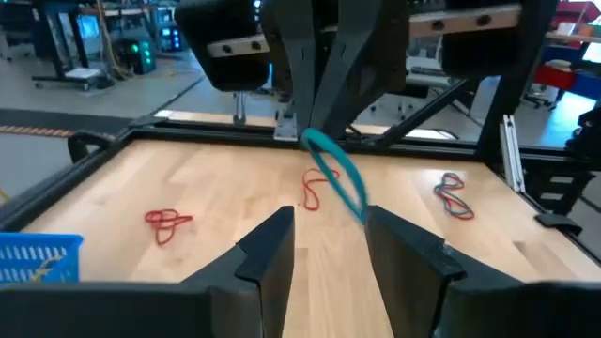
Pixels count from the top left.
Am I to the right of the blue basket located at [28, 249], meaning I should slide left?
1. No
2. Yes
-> 2.
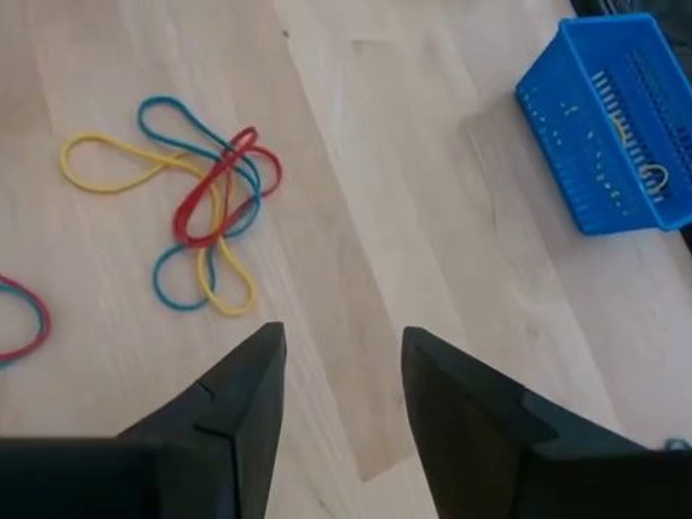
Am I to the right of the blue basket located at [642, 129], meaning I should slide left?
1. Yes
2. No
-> 2.
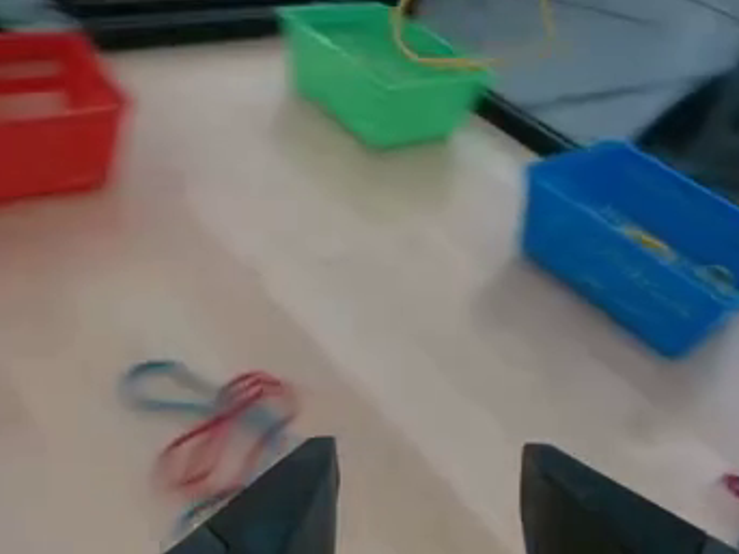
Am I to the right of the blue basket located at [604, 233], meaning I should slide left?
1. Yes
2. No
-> 2.
